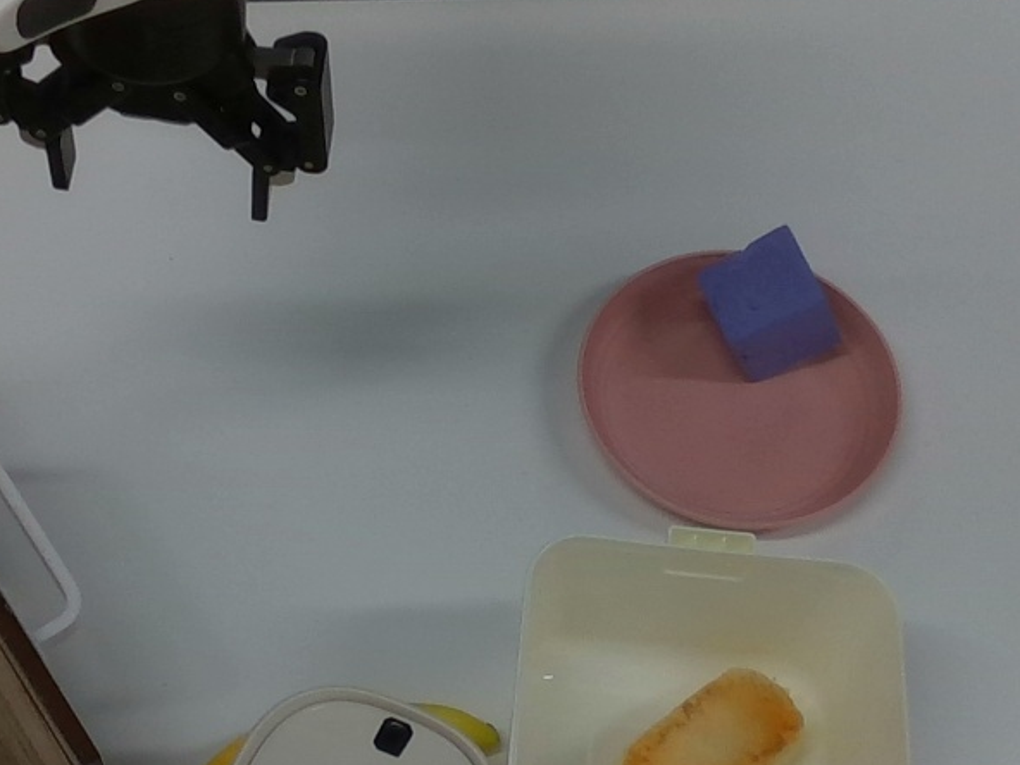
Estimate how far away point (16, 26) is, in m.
0.522
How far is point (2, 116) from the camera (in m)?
0.664
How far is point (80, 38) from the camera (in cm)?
58.5
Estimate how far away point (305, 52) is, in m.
0.627
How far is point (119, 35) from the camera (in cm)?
57.3
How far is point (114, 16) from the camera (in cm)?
56.5
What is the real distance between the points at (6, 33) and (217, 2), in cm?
9.0
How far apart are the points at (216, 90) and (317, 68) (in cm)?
4.3
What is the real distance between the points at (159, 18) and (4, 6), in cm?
7.0
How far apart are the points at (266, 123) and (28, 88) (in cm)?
10.4
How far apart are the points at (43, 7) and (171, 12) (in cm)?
5.8
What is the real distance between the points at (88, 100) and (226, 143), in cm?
5.9
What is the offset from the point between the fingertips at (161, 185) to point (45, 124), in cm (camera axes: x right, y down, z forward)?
-4.2, -1.4, -5.0
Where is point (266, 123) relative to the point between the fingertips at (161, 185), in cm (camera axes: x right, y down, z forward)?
5.2, -1.8, -3.8
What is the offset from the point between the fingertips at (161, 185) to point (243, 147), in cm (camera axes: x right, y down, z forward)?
4.4, -0.3, -5.3
